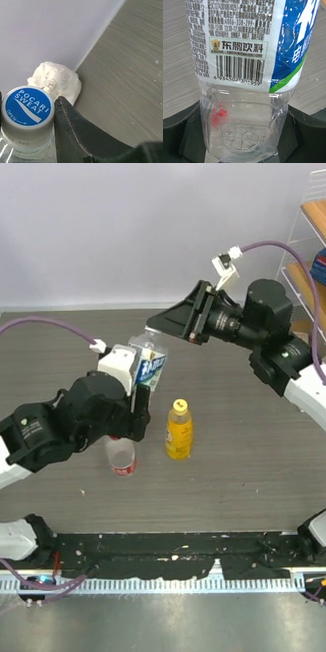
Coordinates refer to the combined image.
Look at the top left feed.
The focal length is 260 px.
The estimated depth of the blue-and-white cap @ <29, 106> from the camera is 13.2 cm.
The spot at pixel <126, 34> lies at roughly 69.3 cm from the camera.
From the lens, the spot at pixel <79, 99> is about 72.8 cm away.
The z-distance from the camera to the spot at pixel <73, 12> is 77.2 cm.
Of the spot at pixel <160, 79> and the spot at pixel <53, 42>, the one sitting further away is the spot at pixel <53, 42>.
